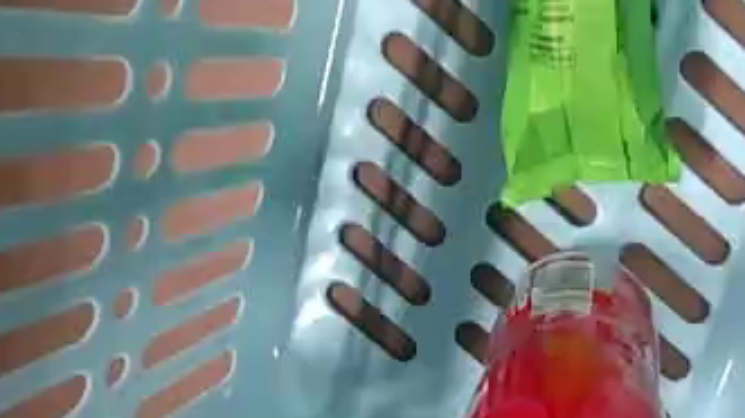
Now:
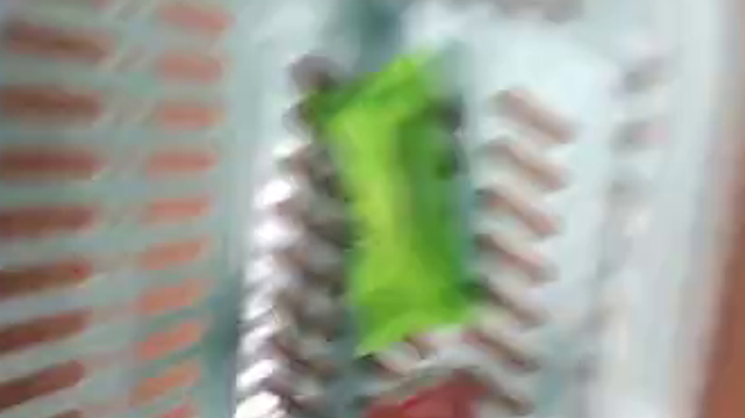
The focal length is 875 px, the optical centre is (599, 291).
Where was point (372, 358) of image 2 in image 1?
[510, 214]
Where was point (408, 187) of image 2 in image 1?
out of view
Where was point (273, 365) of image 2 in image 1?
[361, 208]
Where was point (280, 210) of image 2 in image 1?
out of view
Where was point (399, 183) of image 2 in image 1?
out of view
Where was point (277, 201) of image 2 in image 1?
out of view
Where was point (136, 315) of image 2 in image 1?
[189, 98]
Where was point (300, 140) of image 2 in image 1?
out of view
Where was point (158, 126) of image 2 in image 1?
out of view
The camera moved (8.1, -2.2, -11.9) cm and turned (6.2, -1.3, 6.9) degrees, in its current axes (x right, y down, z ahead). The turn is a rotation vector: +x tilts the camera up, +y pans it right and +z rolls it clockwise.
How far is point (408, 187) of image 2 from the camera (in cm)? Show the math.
Match in image 1: out of view, so can't triangulate
Estimated depth ≈ 37.2 cm
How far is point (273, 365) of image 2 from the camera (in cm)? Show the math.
Match in image 1: (361, 208)
Lens distortion: small
With the camera's turn undone = (361, 208) rotated by (-6.2, 1.3, -6.9) degrees = (380, 331)
Disparity in x = 380 − 273 = 107 px
Pixels from centre = 380 − 599 = -219 px
Depth = (focal length × move right − pixels from centre × move ahead) / disparity = (875 × 8.1 − (-219) × (-11.9)) / 107 = (7087.5 − 2606.1) / 107 = 4481.4 / 107 = 41.9 cm
